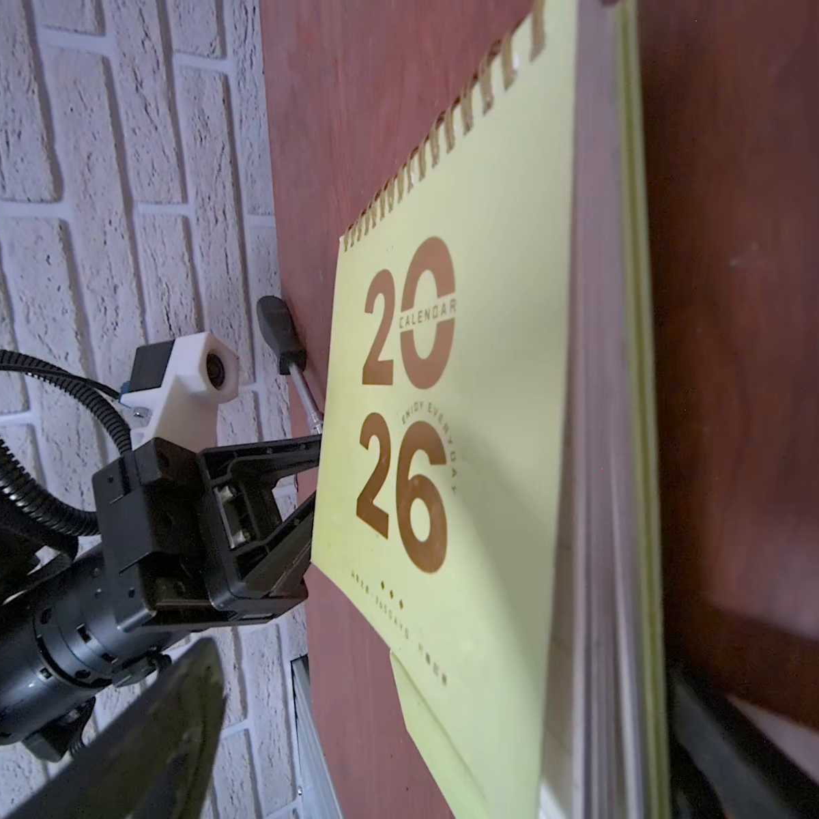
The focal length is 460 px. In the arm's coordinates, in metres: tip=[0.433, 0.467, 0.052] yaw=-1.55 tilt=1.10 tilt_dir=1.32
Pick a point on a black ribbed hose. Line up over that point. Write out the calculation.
Black ribbed hose: pixel (48, 510)
Going straight down, the gripper lands at: (459, 654)
Offset right in the image ≈ -0.171 m
Offset up in the image ≈ -0.018 m (measured in the arm's xy plane; from this camera angle, the point appears above the landing spot)
Image right, in the arm's axes = (cos(yaw), sin(yaw)) = (cos(-1.55), sin(-1.55)) = (0.021, -1.000)
Image up, in the arm's axes = (-sin(yaw), cos(yaw)) = (1.000, 0.021)
Move = offset right × image right + offset up × image up = -0.171 × (0.021, -1.000) + (-0.018) × (1.000, 0.021) = (-0.022, 0.171) m
Target = tip + move = (0.433, 0.467) + (-0.022, 0.171) = (0.411, 0.638) m
Distance to move = √((-0.022)² + 0.171²) = 0.172 m
Already lined up (within 0.02 m)? 0.172 ≥ 0.02, so no
